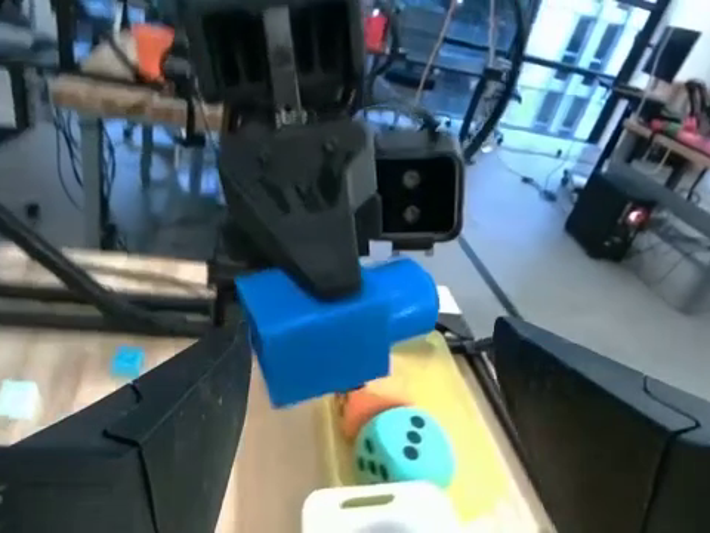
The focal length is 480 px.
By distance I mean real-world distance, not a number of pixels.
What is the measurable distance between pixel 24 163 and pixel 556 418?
3078 millimetres

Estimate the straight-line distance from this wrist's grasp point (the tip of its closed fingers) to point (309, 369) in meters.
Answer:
0.030

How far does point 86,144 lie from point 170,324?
1.101 meters

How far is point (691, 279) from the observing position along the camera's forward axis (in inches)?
122.74

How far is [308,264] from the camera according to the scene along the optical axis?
0.137m

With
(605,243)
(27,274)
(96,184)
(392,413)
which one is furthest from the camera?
(605,243)

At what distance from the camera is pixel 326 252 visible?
140 millimetres

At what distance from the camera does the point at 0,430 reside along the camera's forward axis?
18.85 inches

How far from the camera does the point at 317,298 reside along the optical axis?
0.133 metres

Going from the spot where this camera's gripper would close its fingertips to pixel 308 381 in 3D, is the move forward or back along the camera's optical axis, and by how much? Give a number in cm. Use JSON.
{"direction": "forward", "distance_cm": 2.2}

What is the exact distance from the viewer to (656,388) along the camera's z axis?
73 mm

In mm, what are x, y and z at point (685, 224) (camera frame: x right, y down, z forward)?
(2115, -270, 3138)

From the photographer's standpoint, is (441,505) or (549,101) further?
(549,101)

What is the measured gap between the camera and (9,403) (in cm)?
49.5

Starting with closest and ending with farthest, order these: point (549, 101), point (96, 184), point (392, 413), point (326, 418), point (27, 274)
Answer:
point (392, 413) < point (326, 418) < point (27, 274) < point (96, 184) < point (549, 101)

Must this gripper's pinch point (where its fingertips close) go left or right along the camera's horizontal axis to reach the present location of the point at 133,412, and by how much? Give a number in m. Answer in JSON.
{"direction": "left", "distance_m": 0.036}

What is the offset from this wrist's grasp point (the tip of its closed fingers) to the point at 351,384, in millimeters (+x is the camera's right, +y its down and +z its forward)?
(-8, 16, 29)

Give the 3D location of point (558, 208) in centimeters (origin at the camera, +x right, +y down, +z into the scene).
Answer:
(173.2, -49.9, 416.4)

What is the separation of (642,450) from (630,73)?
4.775 meters

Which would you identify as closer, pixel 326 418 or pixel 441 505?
pixel 441 505

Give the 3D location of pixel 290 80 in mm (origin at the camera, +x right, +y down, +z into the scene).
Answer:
(-23, -67, 172)

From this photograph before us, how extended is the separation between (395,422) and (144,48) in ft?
5.139

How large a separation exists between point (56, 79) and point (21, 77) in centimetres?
11.0

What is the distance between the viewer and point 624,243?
3.405 metres

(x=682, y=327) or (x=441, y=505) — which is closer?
(x=441, y=505)

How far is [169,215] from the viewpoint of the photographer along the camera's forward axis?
230.4cm

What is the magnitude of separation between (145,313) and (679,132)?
3844 millimetres
